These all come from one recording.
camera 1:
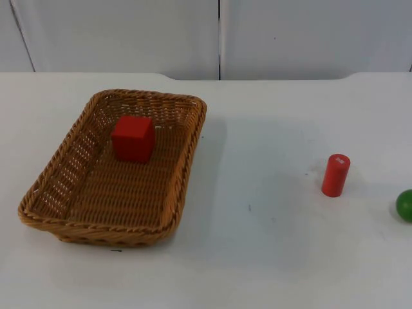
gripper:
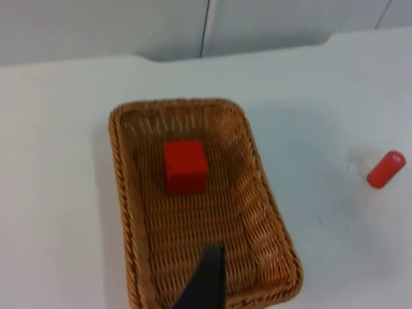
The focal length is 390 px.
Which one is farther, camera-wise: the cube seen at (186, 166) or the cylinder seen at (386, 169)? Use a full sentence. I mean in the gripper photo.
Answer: Checking the cube seen at (186, 166) against the cylinder seen at (386, 169), the farther from the camera turns out to be the cylinder.
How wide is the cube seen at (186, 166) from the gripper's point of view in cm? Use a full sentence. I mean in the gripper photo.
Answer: To fit around the cube seen at (186, 166), the fingers should spread 5.6cm.
